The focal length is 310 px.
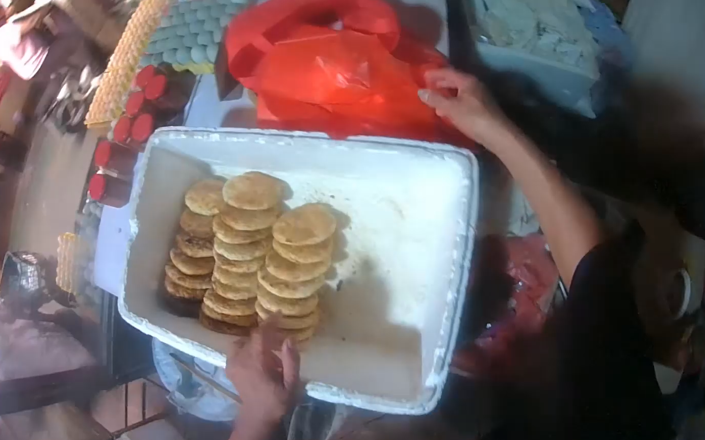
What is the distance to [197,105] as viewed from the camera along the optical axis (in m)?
0.640

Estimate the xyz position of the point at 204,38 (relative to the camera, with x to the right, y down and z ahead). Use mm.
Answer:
(-353, -443, 608)

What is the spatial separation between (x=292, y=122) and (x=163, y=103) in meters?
0.371

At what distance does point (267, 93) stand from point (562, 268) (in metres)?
0.502

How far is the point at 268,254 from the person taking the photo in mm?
499

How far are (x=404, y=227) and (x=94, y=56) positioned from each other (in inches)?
94.87

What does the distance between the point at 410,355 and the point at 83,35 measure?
2.510m

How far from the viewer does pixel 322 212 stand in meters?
0.525

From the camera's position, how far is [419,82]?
0.473m

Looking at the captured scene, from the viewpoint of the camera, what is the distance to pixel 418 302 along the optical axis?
50.7 cm

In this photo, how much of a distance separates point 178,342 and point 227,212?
0.231 meters

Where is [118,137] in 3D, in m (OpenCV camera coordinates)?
(-0.553, -0.191, 0.572)

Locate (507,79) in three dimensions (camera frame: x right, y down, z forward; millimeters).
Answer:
(503, -431, 830)

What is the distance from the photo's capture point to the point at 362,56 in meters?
0.450

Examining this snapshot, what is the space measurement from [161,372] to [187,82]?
0.874 meters

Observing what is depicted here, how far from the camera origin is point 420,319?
496 mm

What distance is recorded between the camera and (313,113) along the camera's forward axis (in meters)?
0.469

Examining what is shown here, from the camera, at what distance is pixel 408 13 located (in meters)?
0.617
